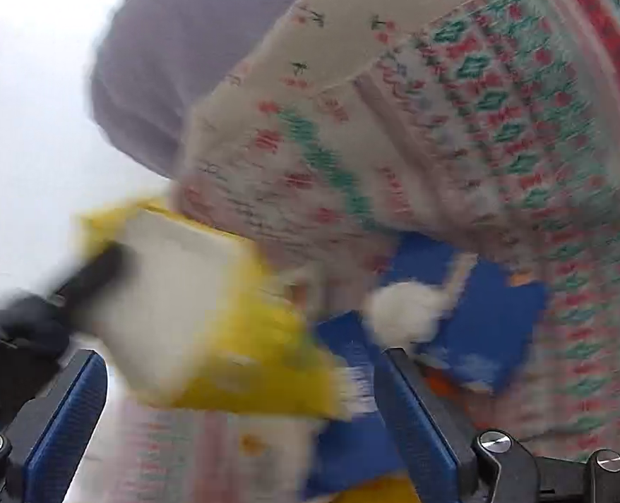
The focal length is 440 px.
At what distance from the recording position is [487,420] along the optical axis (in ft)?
0.604

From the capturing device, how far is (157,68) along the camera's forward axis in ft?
0.850

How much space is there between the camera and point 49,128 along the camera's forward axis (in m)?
0.813

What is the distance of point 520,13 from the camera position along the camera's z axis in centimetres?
16.3

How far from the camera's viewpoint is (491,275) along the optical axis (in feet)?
0.698

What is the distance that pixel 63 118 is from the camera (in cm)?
85.4

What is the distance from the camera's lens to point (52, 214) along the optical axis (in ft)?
2.539

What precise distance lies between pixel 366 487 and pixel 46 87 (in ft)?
3.426

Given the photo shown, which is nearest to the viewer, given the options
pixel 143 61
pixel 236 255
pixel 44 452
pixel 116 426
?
pixel 44 452

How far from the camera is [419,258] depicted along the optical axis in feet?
0.799

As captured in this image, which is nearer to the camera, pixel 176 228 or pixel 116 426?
pixel 176 228

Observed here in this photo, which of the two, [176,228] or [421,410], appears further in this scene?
[176,228]

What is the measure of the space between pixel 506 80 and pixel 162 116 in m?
0.237

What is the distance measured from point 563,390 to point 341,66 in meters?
0.188

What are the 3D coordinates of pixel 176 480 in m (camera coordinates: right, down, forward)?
(-0.090, 0.167, 0.270)

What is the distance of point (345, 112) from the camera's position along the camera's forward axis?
0.219m

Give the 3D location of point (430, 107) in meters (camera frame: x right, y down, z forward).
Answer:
(0.062, -0.071, 0.202)

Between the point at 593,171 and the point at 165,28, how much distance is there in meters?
0.260

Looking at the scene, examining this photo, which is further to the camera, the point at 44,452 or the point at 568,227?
the point at 568,227

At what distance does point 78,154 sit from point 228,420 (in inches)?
32.82

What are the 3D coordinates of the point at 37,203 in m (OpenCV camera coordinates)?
(-0.546, -0.096, 0.747)

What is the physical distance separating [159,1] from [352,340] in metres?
0.236

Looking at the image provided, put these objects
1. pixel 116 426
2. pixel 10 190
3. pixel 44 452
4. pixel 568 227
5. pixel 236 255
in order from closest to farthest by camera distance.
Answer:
pixel 44 452, pixel 236 255, pixel 568 227, pixel 116 426, pixel 10 190
